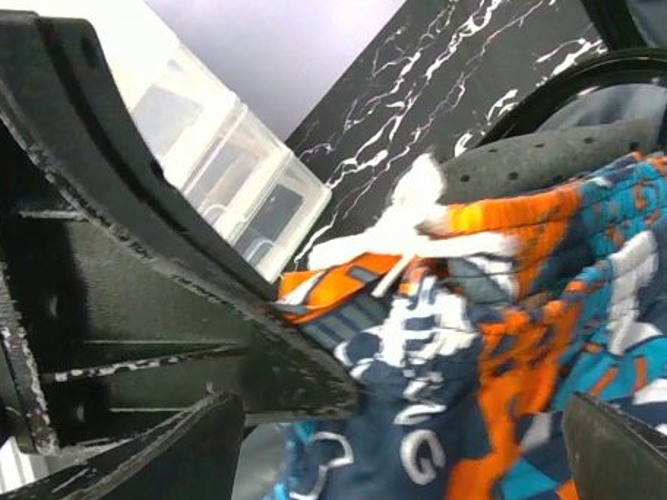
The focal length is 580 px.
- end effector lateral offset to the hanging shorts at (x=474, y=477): 0.02m right
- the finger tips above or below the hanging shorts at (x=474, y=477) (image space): above
